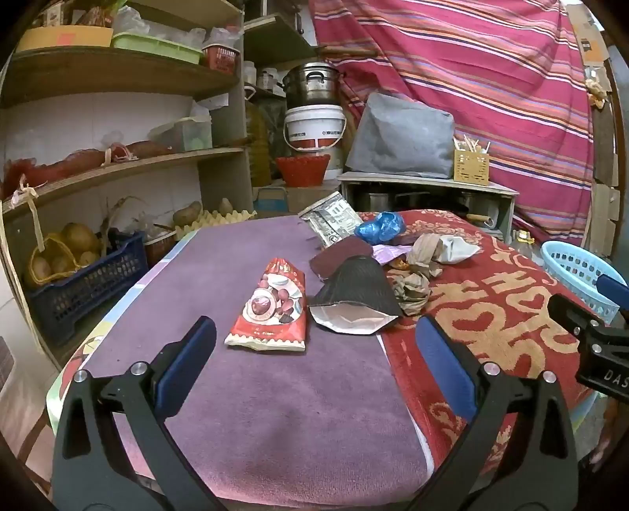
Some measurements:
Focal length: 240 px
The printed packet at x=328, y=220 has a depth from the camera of 40 centimetres.
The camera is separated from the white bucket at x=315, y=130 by 102 centimetres.
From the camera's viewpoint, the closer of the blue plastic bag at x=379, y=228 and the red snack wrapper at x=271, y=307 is the red snack wrapper.
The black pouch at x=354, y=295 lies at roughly 23 centimetres from the camera.
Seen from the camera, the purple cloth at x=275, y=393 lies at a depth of 16 centimetres.
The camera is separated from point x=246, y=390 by 17 centimetres.
